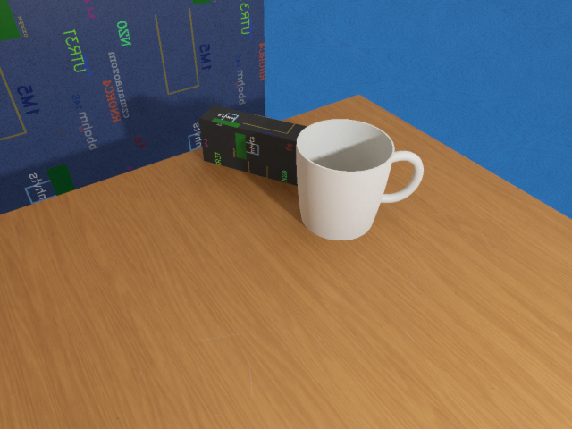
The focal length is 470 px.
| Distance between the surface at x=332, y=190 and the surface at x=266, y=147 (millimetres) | 132 |
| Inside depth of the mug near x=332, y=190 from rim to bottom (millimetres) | 89 |
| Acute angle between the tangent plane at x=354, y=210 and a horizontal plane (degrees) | 85 |
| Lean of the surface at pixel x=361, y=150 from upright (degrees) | 3 |
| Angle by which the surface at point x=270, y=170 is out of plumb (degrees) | 0 |
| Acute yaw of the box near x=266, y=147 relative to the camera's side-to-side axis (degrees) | 23 |
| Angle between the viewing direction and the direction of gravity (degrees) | 49 |
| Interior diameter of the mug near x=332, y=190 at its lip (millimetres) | 92 |
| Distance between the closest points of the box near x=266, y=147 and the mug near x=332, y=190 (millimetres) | 8 |
